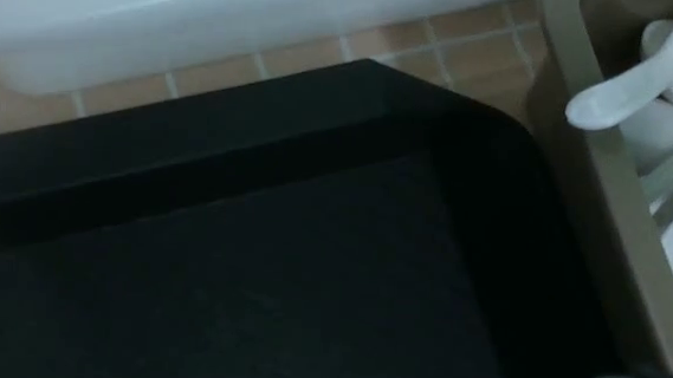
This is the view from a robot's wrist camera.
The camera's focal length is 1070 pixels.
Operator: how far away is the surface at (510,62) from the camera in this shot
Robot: Maybe 0.480 m.
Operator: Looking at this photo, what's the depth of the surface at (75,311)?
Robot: Approximately 0.404 m.
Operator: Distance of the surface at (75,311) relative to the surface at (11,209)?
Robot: Best guess: 0.047 m.
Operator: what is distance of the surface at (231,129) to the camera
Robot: Maybe 0.407 m.
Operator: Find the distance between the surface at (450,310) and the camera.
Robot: Roughly 0.442 m from the viewpoint.
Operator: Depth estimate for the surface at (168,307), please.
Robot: 0.413 m.
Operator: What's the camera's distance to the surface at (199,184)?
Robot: Close to 0.415 m.
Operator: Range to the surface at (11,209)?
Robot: Looks like 0.386 m.
